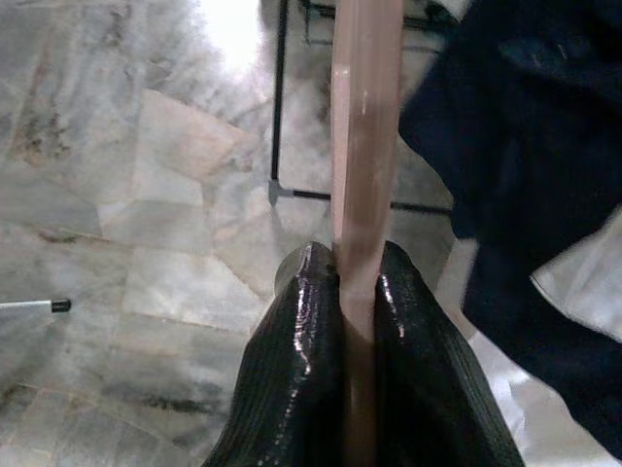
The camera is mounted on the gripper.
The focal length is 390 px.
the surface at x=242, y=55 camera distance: 1223 mm.
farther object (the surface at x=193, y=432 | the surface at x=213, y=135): The surface at x=213, y=135.
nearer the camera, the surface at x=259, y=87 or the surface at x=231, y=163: The surface at x=231, y=163.
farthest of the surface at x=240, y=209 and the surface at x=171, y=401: The surface at x=240, y=209.
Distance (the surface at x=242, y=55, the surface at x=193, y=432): 1052 mm.
